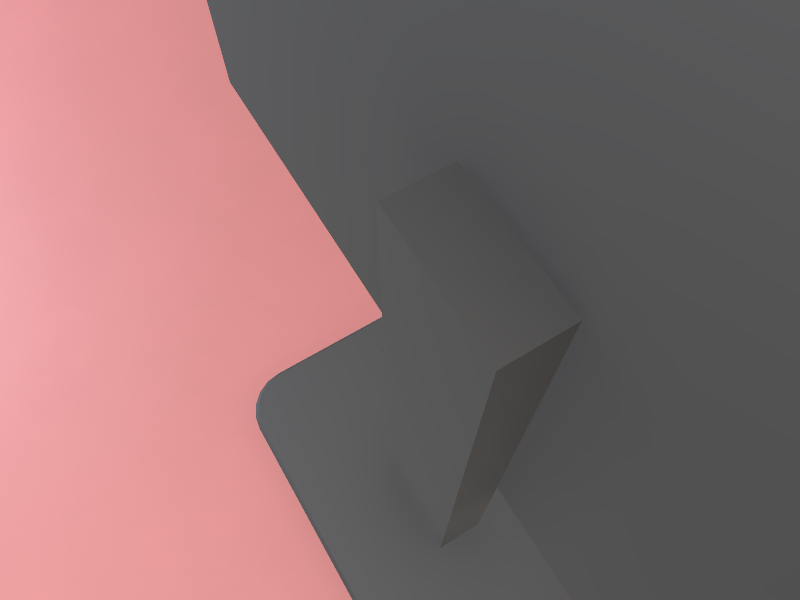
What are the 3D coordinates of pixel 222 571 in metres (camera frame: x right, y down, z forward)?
(-0.098, 0.150, 0.425)

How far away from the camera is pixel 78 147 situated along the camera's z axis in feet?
1.815

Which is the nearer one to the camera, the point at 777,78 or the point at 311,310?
the point at 777,78

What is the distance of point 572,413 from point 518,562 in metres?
0.223

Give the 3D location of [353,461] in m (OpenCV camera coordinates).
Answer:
(-0.027, 0.093, 0.443)

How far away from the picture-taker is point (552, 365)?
207mm

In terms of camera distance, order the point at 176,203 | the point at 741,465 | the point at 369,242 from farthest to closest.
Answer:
the point at 176,203, the point at 369,242, the point at 741,465

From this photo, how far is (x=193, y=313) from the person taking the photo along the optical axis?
49.5 cm

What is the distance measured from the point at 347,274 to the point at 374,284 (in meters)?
0.134

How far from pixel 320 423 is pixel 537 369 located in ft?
0.886

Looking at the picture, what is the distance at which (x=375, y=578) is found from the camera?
41.4 centimetres

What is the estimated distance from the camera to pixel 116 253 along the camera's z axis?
51.5 centimetres

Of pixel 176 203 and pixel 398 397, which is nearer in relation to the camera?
pixel 398 397

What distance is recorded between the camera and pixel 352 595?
411 millimetres

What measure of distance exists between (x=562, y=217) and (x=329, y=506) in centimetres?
30.2

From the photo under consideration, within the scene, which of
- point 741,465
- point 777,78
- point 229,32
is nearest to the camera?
point 777,78

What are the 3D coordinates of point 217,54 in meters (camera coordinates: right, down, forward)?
(-0.141, -0.189, 0.592)

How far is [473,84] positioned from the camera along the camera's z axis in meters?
0.179

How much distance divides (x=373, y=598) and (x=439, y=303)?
26.9 cm

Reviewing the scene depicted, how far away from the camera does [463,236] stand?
195 millimetres

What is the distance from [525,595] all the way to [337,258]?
0.238 meters

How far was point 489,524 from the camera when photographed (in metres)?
0.427
